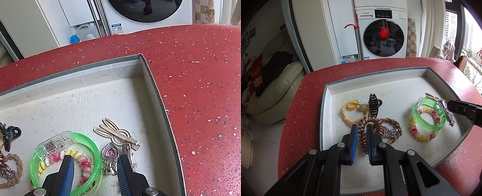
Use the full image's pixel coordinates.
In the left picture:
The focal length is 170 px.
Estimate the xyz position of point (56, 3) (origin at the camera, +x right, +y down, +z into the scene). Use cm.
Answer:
(-38.0, -62.8, 91.7)

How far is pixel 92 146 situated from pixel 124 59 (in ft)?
0.39

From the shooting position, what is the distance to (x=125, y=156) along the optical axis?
0.377ft

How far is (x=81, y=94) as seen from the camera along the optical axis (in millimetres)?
233

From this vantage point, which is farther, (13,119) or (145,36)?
(145,36)

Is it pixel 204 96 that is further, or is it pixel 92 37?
pixel 92 37

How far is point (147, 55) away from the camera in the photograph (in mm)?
272

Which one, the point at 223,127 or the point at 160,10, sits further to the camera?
the point at 160,10

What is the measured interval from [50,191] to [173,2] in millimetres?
1166

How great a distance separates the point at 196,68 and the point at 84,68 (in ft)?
0.54

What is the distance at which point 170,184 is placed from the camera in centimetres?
13.1

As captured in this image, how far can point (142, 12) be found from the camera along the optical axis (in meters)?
1.00

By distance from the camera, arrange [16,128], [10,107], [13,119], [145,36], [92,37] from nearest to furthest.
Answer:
[16,128], [13,119], [10,107], [145,36], [92,37]

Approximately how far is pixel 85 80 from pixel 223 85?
19.6 cm

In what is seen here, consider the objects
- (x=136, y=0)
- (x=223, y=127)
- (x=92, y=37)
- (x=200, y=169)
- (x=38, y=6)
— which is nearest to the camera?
(x=200, y=169)

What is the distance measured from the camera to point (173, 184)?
126 mm

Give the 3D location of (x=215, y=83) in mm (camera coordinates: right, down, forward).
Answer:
(132, -22, 209)

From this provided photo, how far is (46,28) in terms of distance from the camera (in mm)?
785

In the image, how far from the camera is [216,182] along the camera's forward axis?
12.9 cm

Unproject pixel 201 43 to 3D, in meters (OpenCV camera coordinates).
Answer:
(0.152, -0.103, 0.275)

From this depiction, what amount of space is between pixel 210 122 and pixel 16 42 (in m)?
1.03

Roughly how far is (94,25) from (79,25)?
0.352 ft

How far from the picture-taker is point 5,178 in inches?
6.18
